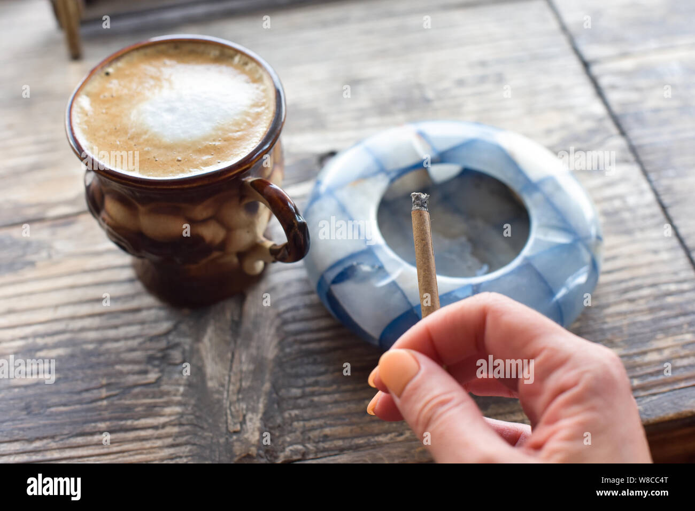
Which is the more distant of the mug handle at (286,222) and the blue and white ashtray at (470,225)?
Answer:
the blue and white ashtray
Guess how far the brown ceramic mug at (197,206) is from the lens.
Answer:
about 0.339 m
Am I right that the coffee with milk foam at (174,108) is closer to the camera than the spot at (454,320), or not? Reply YES or NO.
Answer:
NO
Need depth of the spot at (82,438) from the camera.
Answer:
about 0.364 m
How far away does the spot at (341,230) sit from the point where this was shot?
Answer:
about 0.369 m
Kindly provide the distance between the coffee with milk foam at (174,108) and the brown ceramic mug at (197,206).
Answer:
about 0.046 m
